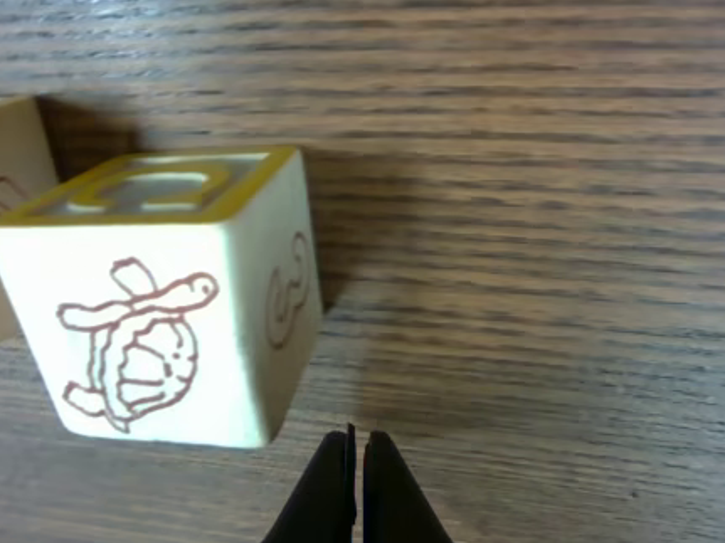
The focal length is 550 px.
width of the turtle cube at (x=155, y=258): 3.9 cm
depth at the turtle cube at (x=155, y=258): 5.7 cm
